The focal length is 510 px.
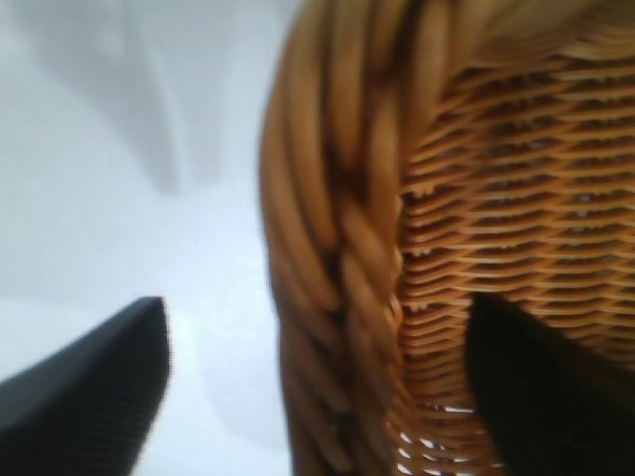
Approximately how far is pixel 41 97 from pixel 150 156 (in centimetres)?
3.1

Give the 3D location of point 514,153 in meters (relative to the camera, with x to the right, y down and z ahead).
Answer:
(0.052, -0.019, 0.140)

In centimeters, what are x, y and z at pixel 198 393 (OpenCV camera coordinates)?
(-4.6, 6.3, 19.2)

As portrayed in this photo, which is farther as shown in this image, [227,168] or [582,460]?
[227,168]

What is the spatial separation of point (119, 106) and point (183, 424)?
12.4 cm

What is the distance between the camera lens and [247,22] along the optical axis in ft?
0.447

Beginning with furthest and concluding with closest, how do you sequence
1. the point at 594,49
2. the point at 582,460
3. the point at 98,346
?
the point at 594,49
the point at 98,346
the point at 582,460

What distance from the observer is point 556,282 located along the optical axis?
15.8cm

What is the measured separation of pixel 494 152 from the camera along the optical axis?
0.458 ft

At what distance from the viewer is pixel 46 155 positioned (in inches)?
5.81

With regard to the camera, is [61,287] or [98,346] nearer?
[98,346]

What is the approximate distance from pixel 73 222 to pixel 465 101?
12.0 centimetres

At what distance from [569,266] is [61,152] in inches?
6.01

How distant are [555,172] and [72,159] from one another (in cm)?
13.6

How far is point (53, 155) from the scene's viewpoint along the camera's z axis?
5.81 inches

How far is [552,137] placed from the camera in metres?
0.138

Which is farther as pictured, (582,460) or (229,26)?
(229,26)

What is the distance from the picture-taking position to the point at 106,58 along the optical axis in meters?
0.137

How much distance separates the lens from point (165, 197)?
0.512 ft

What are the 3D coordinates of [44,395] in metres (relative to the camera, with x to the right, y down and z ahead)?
(-0.041, 0.025, 0.076)

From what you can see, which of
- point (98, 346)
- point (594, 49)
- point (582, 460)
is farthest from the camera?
point (594, 49)

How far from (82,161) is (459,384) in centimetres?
11.9

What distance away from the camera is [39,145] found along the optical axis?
5.75 inches
